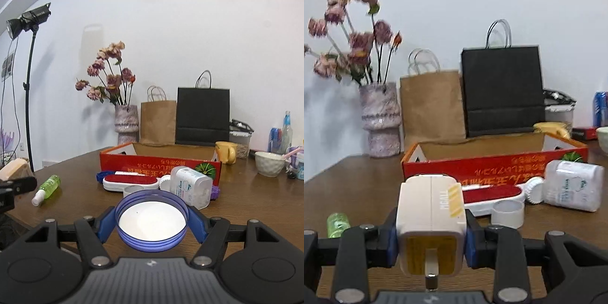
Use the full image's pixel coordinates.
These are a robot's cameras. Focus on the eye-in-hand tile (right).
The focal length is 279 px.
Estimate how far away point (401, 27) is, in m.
0.938
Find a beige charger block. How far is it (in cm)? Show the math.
Position in the image: (431, 215)
Endpoints: (395, 225), (466, 225)
Size in the image = 466 - 395 = 71 px
Actual size ~ 3.1 cm
Distance = focal length * actual size / size in the image = 279 * 3.1 / 71 = 12.2 cm
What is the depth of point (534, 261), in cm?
9.5
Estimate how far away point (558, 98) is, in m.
0.852
